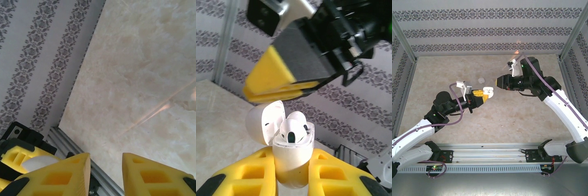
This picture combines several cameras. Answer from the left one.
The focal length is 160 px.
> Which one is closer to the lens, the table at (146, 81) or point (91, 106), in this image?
table at (146, 81)
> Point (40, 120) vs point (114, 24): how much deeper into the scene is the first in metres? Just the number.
0.137
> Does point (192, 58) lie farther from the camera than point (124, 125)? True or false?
false
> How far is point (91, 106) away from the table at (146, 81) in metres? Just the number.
0.243
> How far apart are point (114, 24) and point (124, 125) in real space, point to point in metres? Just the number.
0.407
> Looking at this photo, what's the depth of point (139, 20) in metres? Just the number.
0.542
